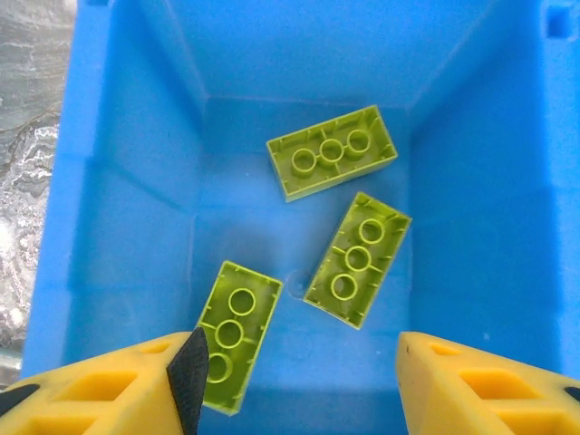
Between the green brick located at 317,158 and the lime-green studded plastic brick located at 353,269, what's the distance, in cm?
6
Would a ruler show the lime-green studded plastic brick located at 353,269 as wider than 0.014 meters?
yes
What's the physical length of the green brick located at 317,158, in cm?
6
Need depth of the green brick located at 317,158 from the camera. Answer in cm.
19
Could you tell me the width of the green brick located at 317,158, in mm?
33
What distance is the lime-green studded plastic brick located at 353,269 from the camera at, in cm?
19
